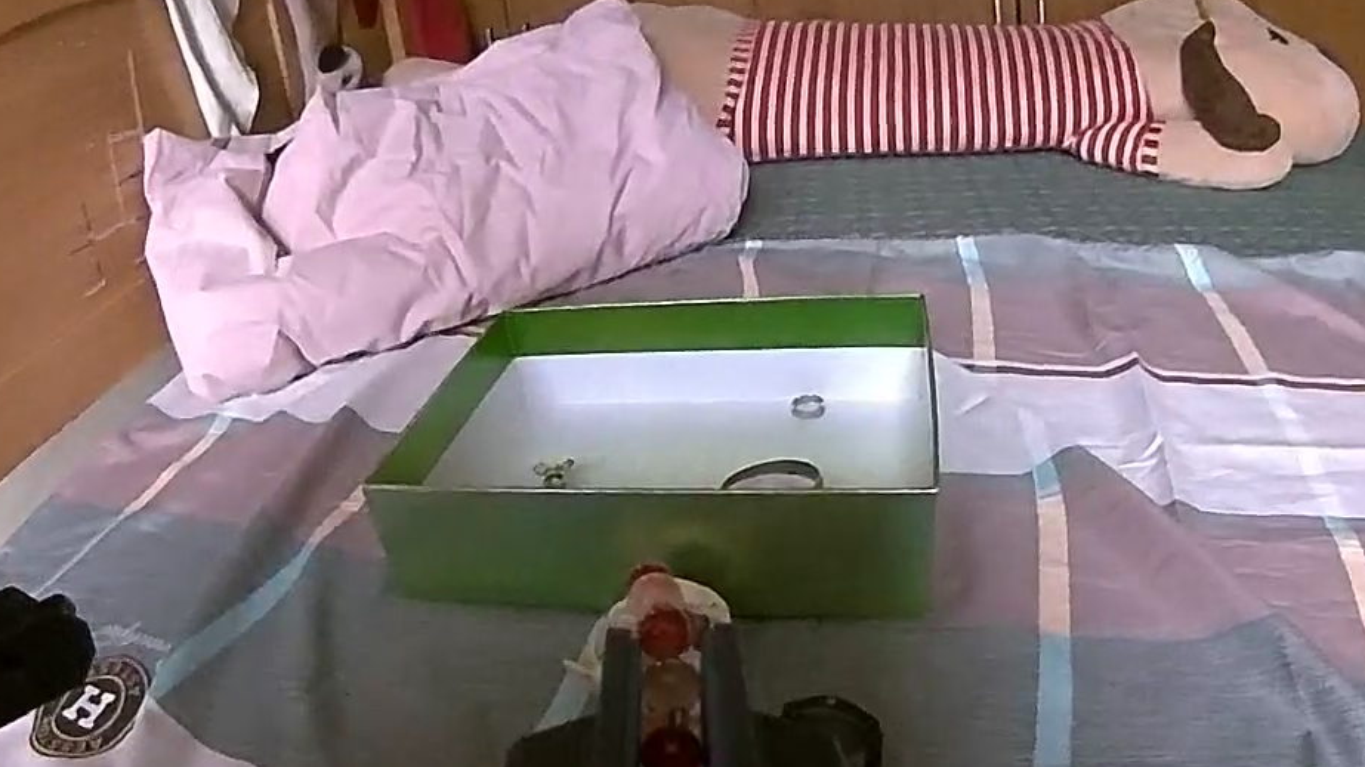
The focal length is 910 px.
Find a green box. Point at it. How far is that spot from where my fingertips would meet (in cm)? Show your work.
Where the fingertips would meet: at (683, 675), depth ≈ 12.9 cm
Green box: at (652, 399), depth ≈ 59.7 cm
Ahead = object depth − fingertip depth = 59.7 − 12.9 = 46.8 cm
Right of the fingertips ≈ -1.6 cm
Down from the fingertips ≈ -5.2 cm
Distance = √(ahead² + right² + down²) = √(46.8² + (-1.6)² + (-5.2)²) = 47.1 cm
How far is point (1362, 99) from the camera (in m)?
1.041
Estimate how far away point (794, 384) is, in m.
0.576
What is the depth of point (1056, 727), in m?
0.332
